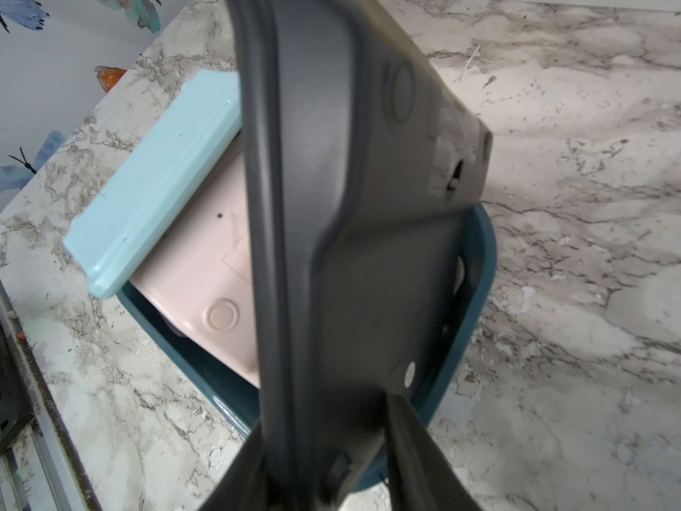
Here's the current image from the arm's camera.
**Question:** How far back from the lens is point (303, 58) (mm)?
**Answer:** about 47 millimetres

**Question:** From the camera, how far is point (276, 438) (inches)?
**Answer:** about 2.4 inches

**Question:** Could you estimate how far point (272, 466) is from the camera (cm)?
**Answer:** about 6.4 centimetres

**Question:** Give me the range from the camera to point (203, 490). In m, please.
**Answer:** about 0.198 metres

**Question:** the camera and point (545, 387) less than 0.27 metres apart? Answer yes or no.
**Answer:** yes

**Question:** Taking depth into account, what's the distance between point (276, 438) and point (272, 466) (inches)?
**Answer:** about 0.3 inches

